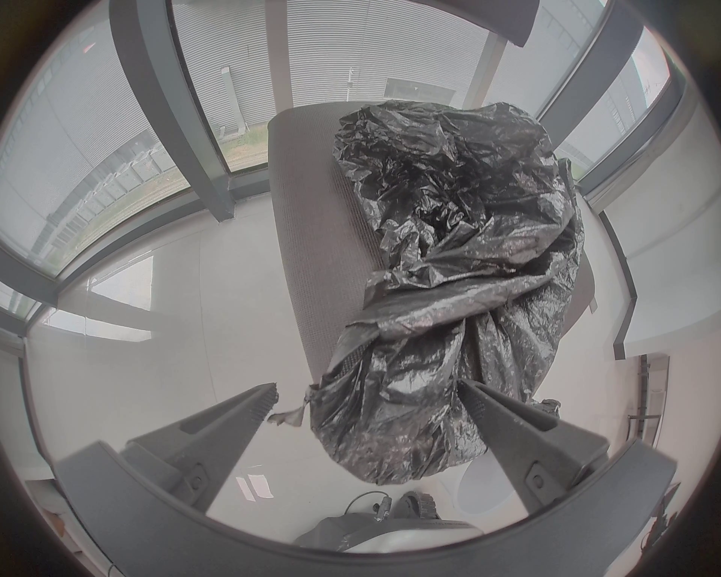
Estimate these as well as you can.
Tell me the distance from the viewpoint to pixel [192, 255]. Measure in millimetres. -> 537
Which one's nearer, pixel [285, 225] or pixel [231, 198]? -> pixel [285, 225]
Pixel [525, 200] or pixel [334, 158]: which one is nearer the camera? -> pixel [525, 200]
How far is pixel [231, 198] located from pixel [334, 158] in millimetres? -> 651
